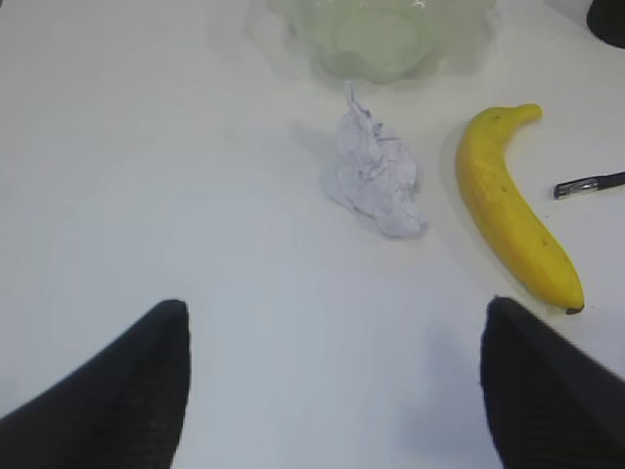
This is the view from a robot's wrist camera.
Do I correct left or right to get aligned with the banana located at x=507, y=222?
right
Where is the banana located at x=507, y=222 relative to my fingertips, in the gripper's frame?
Right by 13.0 centimetres, down by 10.1 centimetres, forward by 28.3 centimetres
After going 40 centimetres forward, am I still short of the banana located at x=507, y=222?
No
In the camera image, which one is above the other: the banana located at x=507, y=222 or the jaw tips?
The banana located at x=507, y=222
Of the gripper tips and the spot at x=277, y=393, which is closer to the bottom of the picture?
The spot at x=277, y=393
